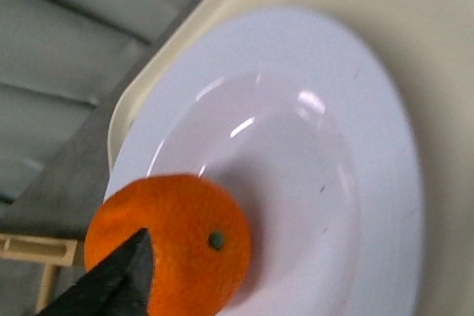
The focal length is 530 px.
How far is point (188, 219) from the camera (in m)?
0.227
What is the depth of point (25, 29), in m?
0.374
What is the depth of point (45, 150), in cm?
48.5
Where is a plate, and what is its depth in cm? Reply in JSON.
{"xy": [278, 108], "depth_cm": 27.6}
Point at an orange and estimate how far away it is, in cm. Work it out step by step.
Pixel: (196, 223)
Edge pixels: (116, 193), (230, 296)
Apparent size = √((230 − 116)² + (296 − 193)²) = 154 px
Physical size ≈ 7.0 cm
Depth = focal length × physical size / apparent size = 530 × 7.0 / 154 = 24.1 cm
